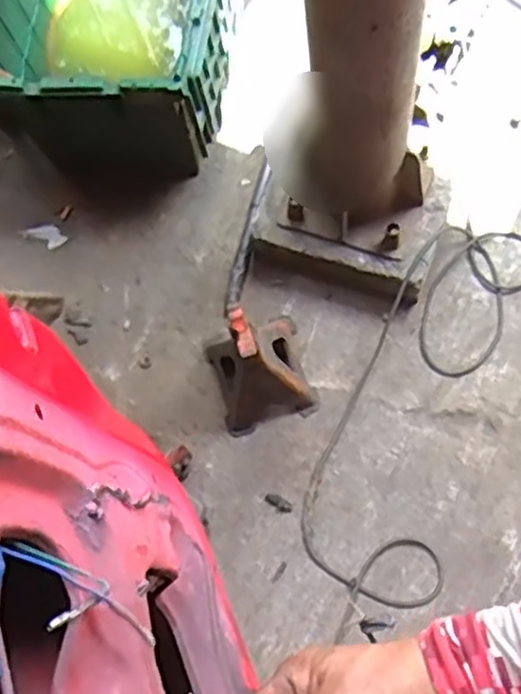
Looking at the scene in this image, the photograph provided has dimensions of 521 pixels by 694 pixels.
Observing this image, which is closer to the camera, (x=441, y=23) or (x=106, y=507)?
(x=106, y=507)

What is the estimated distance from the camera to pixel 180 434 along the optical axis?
1.40 metres

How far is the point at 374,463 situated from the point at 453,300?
0.37 meters

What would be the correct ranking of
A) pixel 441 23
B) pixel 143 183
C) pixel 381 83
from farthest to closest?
pixel 143 183
pixel 441 23
pixel 381 83

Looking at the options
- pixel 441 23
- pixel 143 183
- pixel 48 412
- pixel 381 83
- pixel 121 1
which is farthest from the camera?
pixel 121 1

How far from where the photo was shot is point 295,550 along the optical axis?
128.5cm

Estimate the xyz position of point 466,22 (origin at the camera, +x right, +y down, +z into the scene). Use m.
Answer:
(0.436, -0.686, 1.473)

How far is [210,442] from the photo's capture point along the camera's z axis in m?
1.38

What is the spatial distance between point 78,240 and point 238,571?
79.9cm

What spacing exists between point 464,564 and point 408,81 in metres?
0.83

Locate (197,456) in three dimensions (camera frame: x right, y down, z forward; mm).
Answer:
(-122, 214, 1376)

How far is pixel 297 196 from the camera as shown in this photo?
4.579ft

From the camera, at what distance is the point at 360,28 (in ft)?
3.13

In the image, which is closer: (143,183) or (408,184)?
(408,184)

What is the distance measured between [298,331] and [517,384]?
44.8cm

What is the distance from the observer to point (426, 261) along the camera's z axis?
1400 mm

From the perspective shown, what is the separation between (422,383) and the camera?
1372 millimetres

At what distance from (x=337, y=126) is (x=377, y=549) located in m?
0.75

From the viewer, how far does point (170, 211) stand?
1.61 meters

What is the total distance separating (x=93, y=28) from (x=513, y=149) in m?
1.28

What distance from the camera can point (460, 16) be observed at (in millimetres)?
1483

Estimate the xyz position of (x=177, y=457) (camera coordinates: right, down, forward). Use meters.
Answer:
(-0.149, 0.201, 1.288)

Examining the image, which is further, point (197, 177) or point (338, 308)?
point (197, 177)
